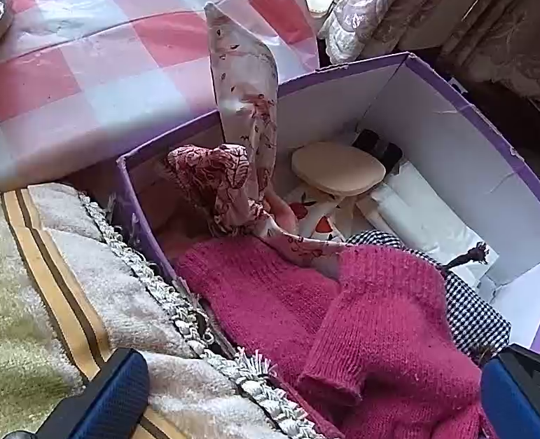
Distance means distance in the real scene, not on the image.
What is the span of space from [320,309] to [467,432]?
0.11 meters

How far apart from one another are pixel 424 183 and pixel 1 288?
38.4cm

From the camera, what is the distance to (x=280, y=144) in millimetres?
365

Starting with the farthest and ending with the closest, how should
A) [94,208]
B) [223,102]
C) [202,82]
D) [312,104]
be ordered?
[312,104]
[202,82]
[223,102]
[94,208]

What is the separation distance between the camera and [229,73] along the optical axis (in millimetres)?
250

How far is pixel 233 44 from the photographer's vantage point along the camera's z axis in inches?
9.80

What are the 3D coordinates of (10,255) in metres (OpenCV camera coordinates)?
(-0.088, 0.011, 0.127)

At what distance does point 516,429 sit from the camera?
77 mm

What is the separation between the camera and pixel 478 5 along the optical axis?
1350mm

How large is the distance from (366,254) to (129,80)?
186 millimetres

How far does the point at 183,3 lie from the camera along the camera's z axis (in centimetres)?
31.2

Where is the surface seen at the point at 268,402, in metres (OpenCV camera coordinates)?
(-0.001, 0.054, 0.120)

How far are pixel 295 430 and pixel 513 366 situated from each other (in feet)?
0.20

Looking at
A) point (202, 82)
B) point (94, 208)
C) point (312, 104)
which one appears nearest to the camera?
point (94, 208)

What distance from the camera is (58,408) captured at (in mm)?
78

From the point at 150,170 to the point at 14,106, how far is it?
97 millimetres

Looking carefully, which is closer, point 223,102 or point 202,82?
point 223,102

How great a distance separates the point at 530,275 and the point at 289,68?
29.3 cm

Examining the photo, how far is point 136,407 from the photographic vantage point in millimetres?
92

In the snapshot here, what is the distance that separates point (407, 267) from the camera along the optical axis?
25.6 cm

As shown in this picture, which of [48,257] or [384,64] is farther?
[384,64]

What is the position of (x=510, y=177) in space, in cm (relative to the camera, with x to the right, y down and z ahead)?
(22.6, -4.2, 36.0)

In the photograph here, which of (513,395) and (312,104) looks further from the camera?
(312,104)
